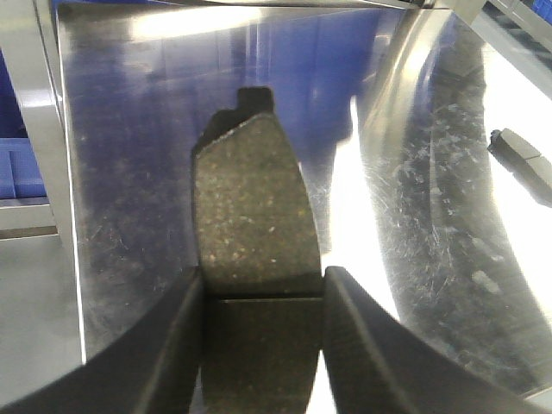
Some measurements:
Which is the more faraway one, the spot at 219,392 or the spot at 405,265? Return JSON.
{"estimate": "spot at 405,265"}
Which is the more faraway one, the spot at 305,54 or the spot at 448,216? Return JSON.
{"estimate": "spot at 305,54"}
Which is the more faraway one, the spot at 441,79 or the spot at 42,324? Return JSON.
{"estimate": "spot at 42,324"}
